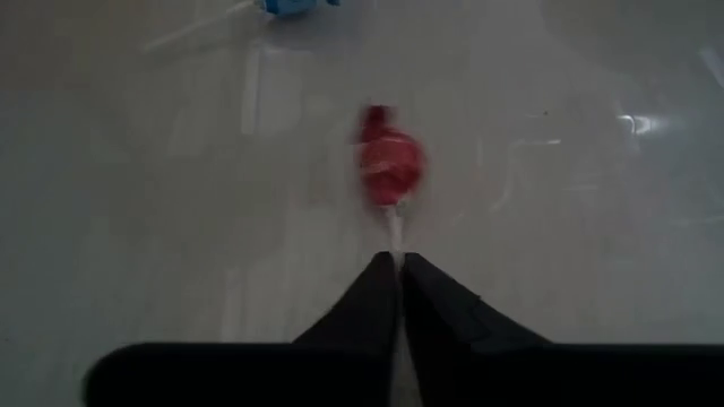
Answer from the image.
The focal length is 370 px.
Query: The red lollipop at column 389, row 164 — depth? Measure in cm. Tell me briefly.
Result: The range from the camera to the red lollipop at column 389, row 164 is 10.9cm.
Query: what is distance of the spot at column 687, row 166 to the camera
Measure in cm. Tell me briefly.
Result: The spot at column 687, row 166 appears at a camera distance of 13.0cm.
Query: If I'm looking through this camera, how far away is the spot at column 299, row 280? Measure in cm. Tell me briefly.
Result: The distance between the lens and the spot at column 299, row 280 is 10.6cm.
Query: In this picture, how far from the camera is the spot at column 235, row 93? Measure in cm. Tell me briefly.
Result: In camera coordinates, the spot at column 235, row 93 has a depth of 13.6cm.
